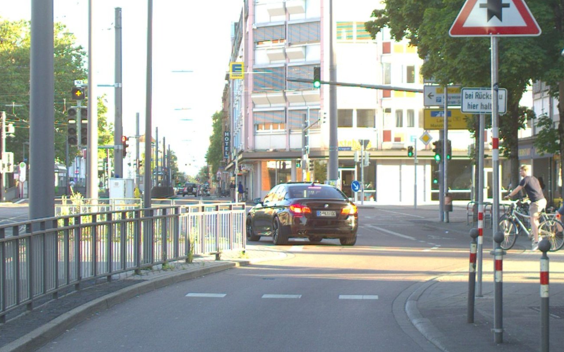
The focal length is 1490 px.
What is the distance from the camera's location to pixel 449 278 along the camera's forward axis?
23043 mm

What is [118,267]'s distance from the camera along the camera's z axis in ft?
64.9

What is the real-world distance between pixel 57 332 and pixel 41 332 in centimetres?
18

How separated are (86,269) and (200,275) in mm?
4077

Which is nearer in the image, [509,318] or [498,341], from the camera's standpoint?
[498,341]

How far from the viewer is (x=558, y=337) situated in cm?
1434

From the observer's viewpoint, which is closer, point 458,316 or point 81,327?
point 81,327

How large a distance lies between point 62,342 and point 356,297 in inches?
254

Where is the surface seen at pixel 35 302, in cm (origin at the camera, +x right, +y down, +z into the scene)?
(-258, 131, 1543)

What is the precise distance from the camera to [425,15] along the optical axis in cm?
4687

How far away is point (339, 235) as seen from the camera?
33.9 metres

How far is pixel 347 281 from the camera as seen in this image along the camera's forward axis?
22396 millimetres

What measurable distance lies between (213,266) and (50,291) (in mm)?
7583

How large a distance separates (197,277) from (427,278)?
3744 millimetres

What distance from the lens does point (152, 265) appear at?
21588 millimetres

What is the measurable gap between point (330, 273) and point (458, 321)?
7948mm

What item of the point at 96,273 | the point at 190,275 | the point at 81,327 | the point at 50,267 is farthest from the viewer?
the point at 190,275

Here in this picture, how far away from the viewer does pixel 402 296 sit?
1972 centimetres

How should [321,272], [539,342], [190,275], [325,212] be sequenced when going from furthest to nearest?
[325,212]
[321,272]
[190,275]
[539,342]

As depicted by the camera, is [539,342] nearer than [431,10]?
Yes

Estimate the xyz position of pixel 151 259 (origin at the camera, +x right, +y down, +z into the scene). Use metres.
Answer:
(-1.89, 1.21, 21.46)

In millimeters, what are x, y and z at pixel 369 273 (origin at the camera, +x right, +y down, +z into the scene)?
(1415, 1572, 24019)

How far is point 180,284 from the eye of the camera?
21161mm
